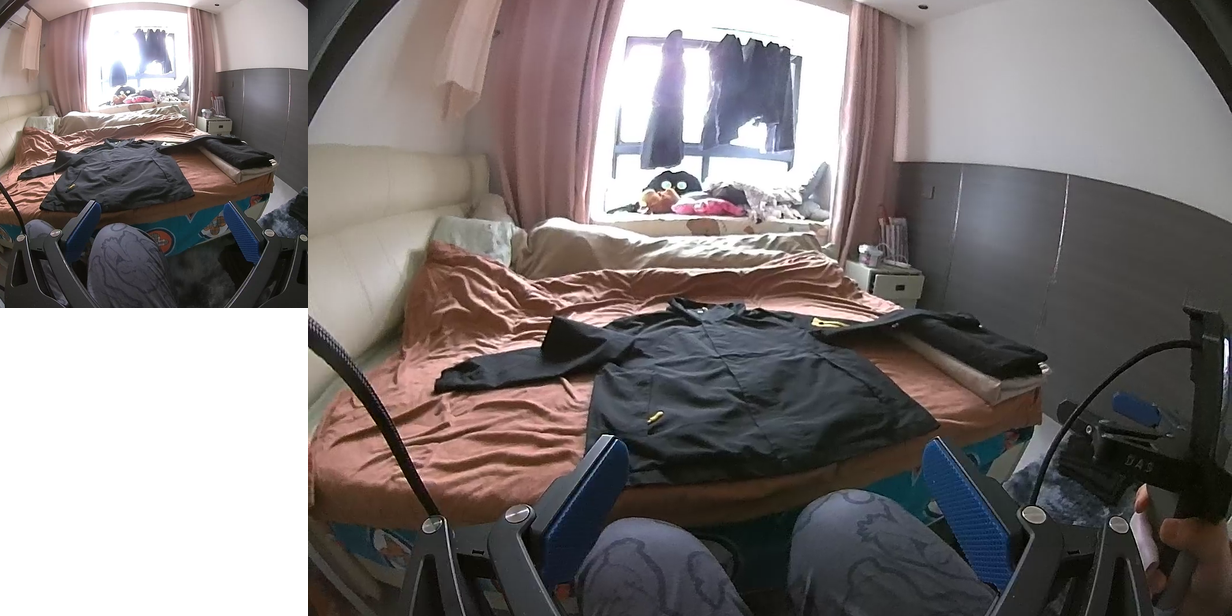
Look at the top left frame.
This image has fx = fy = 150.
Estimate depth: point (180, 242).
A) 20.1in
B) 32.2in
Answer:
A
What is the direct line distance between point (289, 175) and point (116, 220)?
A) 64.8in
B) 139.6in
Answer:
A
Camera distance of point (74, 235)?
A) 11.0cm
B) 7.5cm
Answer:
B
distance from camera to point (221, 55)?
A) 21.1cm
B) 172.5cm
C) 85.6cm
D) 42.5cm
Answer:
B
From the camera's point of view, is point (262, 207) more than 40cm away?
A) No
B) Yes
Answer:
B
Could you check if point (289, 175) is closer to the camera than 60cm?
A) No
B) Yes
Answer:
A
